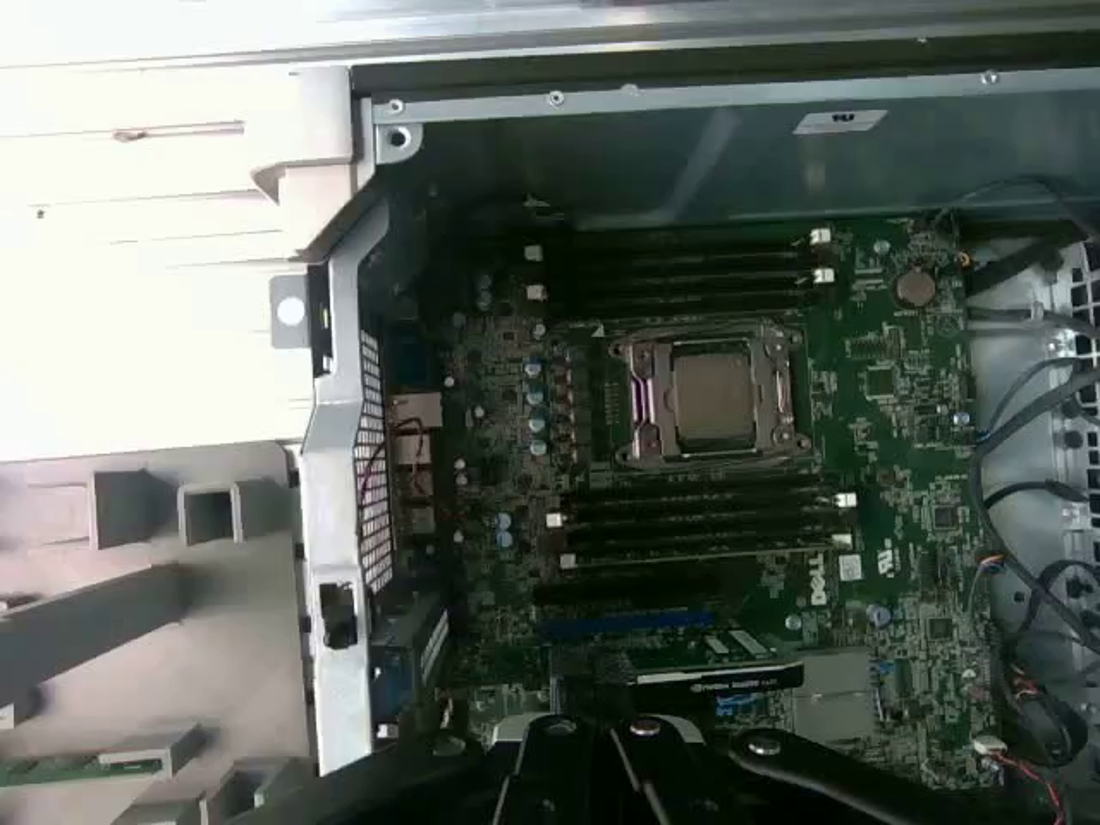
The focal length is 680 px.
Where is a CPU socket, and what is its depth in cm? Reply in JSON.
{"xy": [708, 387], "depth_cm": 35.3}
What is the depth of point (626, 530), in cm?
35.3
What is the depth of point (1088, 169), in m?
0.322
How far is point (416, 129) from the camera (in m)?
0.212
